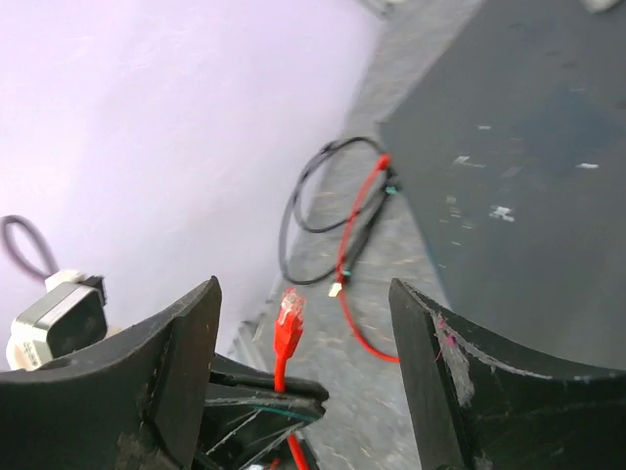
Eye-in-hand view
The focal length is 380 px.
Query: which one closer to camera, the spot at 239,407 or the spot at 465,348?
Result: The spot at 465,348.
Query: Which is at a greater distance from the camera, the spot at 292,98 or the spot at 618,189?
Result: The spot at 292,98.
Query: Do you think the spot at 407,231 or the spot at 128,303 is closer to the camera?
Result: The spot at 407,231.
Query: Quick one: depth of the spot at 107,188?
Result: 680 mm.
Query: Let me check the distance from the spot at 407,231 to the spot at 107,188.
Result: 532 mm.
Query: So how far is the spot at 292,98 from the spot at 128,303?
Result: 517 mm.
